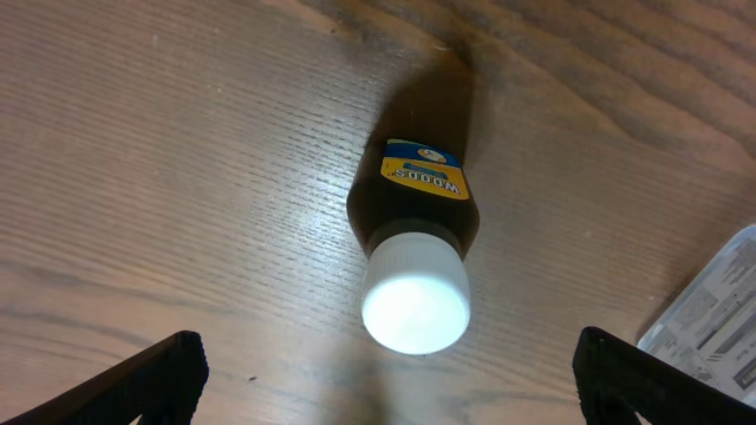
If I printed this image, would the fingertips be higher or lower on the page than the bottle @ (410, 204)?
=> Lower.
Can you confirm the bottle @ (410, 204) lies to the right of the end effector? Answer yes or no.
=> Yes
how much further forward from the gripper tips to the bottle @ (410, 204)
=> Approximately 1.8 in.
